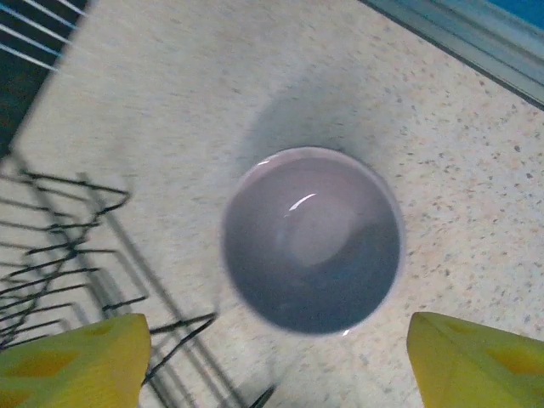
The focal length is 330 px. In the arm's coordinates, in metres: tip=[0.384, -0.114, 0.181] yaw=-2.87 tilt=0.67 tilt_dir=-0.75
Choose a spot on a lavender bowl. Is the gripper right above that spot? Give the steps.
Lavender bowl: at (312, 240)
Spot straight below the gripper: (360, 277)
Error right in the image: about -0.038 m
Error up in the image: about 0.026 m
Image right, in the arm's axes = (cos(yaw), sin(yaw)) = (cos(-2.87), sin(-2.87)) = (-0.963, -0.268)
Image up, in the arm's axes = (-sin(yaw), cos(yaw)) = (0.268, -0.963)
Move = error right * image right + error up * image up = -0.038 * (-0.963, -0.268) + 0.026 * (0.268, -0.963) = (0.044, -0.015) m
New position = tip + move = (0.384, -0.114) + (0.044, -0.015) = (0.428, -0.129) m
Distance to move = sqrt(0.044^2 + (-0.015)^2) = 0.046 m
Lined up (within 0.02 m)? 0.046 >= 0.02, so no
